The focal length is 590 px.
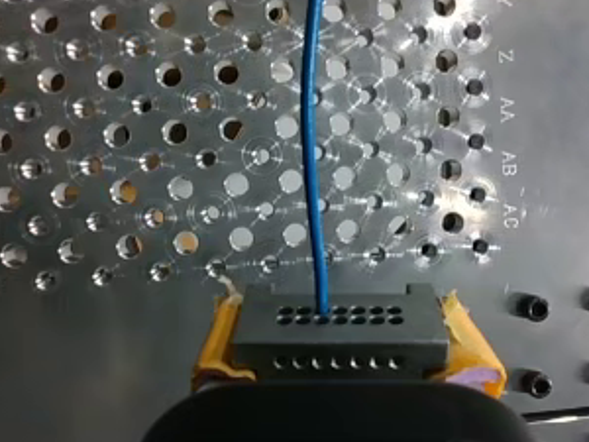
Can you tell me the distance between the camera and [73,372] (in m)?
0.222

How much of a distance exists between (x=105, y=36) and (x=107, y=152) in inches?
1.57

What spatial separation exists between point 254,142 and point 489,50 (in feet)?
0.308

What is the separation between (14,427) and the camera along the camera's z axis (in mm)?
222

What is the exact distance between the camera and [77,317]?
0.220m

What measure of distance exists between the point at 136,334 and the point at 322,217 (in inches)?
3.20

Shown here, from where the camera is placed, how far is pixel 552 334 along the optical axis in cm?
22.7

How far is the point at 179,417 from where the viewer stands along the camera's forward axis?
0.077 m

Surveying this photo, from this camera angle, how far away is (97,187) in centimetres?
21.7

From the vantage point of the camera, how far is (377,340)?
110 mm

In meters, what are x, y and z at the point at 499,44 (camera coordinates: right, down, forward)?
(0.076, -0.066, 0.217)

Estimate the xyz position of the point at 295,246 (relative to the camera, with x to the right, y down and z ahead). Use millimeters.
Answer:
(0, 10, 221)

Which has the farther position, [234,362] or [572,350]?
[572,350]

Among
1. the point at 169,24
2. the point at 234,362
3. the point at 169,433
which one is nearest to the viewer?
the point at 169,433

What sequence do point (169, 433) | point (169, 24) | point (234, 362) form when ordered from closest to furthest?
point (169, 433) < point (234, 362) < point (169, 24)

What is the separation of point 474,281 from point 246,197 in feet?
0.305

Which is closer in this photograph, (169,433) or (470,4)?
(169,433)

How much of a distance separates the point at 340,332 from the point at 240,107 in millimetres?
124

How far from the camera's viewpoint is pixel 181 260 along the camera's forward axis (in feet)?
0.721

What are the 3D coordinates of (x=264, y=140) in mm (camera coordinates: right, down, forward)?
(-11, -29, 217)

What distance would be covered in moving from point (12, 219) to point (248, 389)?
16.6 cm

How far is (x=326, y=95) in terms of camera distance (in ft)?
0.710

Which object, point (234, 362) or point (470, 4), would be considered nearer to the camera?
point (234, 362)
